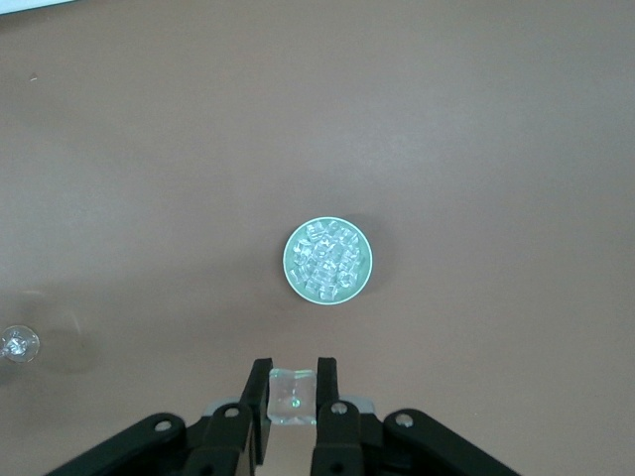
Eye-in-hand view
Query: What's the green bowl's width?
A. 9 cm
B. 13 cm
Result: B.
